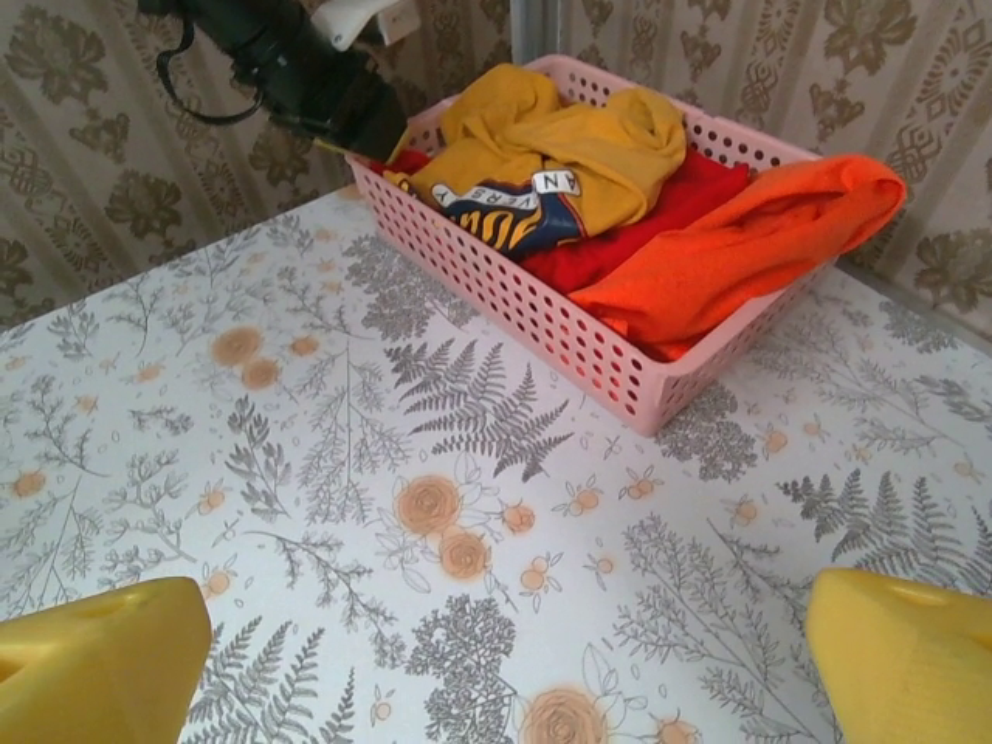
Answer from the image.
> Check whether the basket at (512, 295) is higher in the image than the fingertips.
Yes.
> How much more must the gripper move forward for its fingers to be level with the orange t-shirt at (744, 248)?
About 273 mm along the axis.
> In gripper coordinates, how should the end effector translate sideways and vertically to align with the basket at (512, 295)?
You'd move 9 mm right and 57 mm down.
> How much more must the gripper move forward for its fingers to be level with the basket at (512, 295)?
About 329 mm along the axis.
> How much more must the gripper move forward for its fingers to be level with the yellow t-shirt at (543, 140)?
About 432 mm along the axis.
